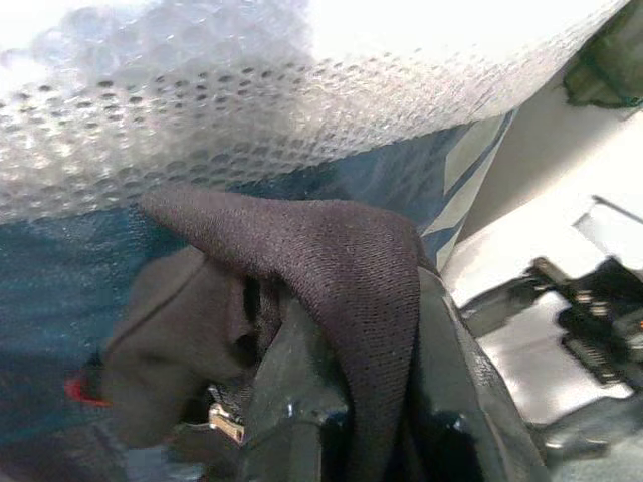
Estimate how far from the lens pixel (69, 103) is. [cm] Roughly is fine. around 11 centimetres
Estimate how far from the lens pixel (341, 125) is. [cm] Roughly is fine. around 18 centimetres
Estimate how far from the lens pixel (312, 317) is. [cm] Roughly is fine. around 6 centimetres
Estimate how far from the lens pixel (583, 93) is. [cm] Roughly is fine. around 38 centimetres
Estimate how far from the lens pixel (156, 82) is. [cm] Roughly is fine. around 12 centimetres
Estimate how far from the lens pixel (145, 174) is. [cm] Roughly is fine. around 15 centimetres
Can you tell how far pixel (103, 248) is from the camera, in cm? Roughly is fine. around 17 centimetres
